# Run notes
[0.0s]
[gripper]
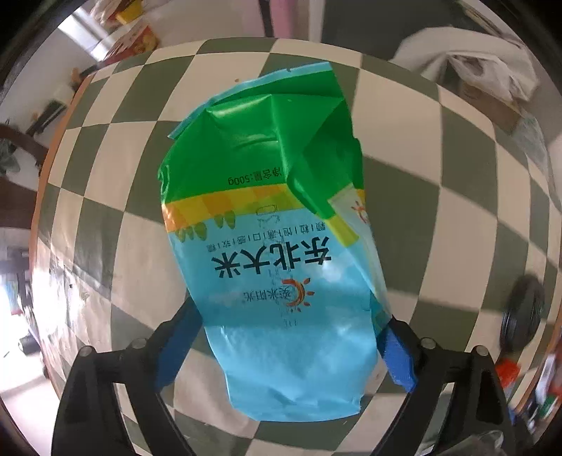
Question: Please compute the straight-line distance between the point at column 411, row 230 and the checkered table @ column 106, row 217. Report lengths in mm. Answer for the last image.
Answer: Close to 284 mm.

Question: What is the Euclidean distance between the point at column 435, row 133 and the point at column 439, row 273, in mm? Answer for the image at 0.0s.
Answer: 126 mm

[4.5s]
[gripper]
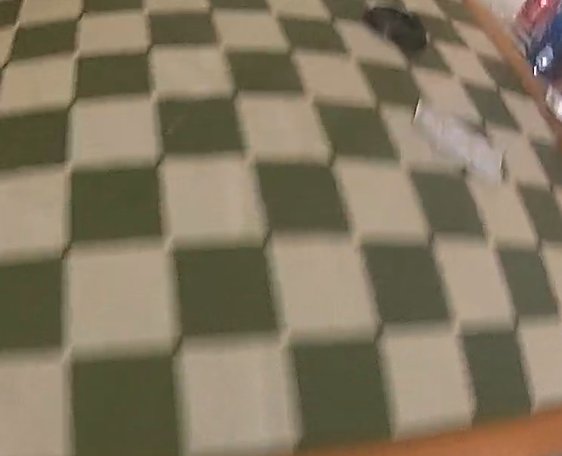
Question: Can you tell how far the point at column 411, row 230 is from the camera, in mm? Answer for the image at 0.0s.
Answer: 144 mm or so.

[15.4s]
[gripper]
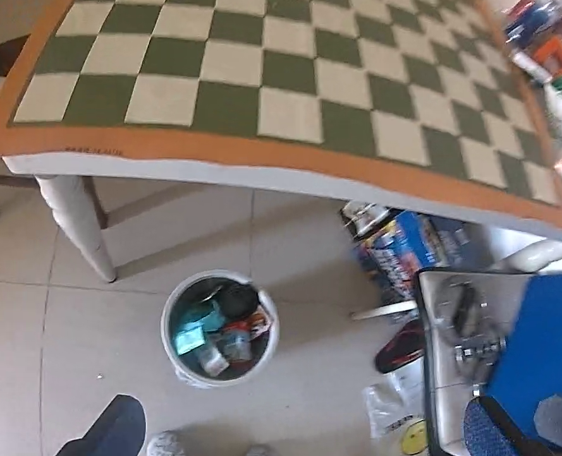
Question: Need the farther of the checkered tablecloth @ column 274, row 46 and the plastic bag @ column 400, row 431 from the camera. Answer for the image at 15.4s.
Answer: The plastic bag lies farther out.

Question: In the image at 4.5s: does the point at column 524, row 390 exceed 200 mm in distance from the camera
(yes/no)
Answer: Yes

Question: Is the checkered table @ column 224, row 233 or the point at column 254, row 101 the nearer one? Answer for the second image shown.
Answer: The checkered table @ column 224, row 233, it seems.

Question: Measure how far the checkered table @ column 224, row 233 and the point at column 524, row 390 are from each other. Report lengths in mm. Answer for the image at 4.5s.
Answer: Just about 295 mm.

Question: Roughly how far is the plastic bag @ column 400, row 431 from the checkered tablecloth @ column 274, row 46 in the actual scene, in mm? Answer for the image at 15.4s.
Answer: It comes to 1032 mm.

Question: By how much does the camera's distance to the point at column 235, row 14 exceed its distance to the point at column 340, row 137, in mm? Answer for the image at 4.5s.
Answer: Just about 90 mm.

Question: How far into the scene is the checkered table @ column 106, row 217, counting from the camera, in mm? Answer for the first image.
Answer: 163 mm, roughly.

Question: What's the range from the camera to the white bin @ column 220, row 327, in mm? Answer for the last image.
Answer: That's 838 mm.

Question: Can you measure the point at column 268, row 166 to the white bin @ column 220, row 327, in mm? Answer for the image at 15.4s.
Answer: That's roughly 523 mm.

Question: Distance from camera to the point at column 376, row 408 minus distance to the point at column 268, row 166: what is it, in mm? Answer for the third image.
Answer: 626 mm.

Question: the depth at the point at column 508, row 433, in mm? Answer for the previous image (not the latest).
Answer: Around 331 mm.

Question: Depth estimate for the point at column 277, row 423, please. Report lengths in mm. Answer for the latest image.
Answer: 994 mm from the camera.

